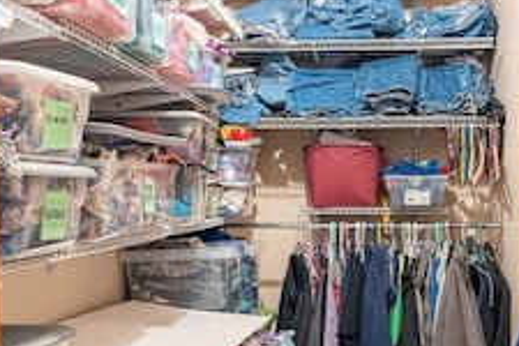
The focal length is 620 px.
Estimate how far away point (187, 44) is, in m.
1.543
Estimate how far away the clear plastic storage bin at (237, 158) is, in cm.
255.3
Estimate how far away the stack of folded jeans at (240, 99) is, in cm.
266.4
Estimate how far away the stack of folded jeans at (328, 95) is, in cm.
273.4
